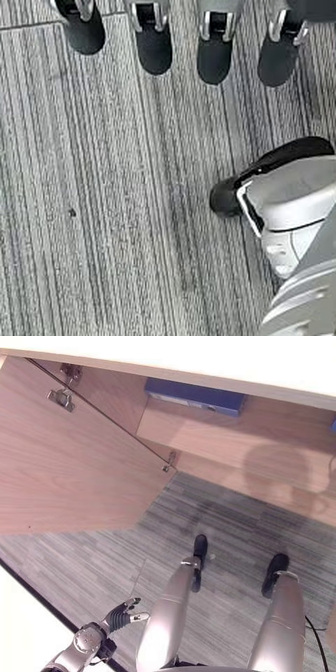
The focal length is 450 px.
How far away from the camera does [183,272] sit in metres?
0.624

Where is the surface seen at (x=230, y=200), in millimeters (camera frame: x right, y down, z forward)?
(85, 44, 606)

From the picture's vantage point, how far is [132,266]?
2.059 ft

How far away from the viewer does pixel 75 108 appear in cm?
64.9

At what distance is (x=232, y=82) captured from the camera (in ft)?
2.090

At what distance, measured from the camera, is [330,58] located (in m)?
0.631

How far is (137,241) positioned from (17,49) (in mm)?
324

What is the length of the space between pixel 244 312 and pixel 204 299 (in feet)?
0.192

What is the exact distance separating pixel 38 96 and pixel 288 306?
0.551 meters

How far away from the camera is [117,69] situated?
0.650 metres

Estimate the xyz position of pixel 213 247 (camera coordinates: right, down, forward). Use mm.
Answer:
(64, 112, 624)

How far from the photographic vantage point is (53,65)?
2.152 ft

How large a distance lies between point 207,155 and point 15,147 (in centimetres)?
27.4

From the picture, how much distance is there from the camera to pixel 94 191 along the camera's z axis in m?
0.638

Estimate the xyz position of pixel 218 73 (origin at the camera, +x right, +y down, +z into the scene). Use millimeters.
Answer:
(21, -38, 185)

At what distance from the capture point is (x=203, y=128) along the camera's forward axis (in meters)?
0.636

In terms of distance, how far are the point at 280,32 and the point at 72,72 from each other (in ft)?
1.748
